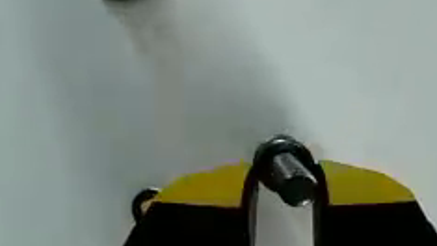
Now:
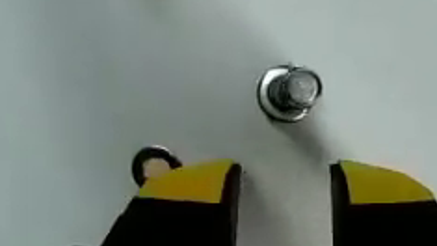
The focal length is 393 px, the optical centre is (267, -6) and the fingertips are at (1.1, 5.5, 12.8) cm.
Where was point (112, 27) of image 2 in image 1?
[116, 74]
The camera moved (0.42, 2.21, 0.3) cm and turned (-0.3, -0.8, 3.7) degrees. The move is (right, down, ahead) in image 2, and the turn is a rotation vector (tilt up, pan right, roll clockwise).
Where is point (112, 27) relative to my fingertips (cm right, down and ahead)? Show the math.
In image 1: (116, 74)
Lens distortion: too large to triangulate
Estimated depth ≈ 14.5 cm
Right of the camera ≈ -6.1 cm
Down from the camera ≈ 1.3 cm
Offset = (right, down, depth) − fingertips = (-6.1, 1.3, 14.5) − (1.1, 5.5, 12.8) = (-7.2, -4.2, 1.7) cm
Would the fingertips close on that exact spot? no
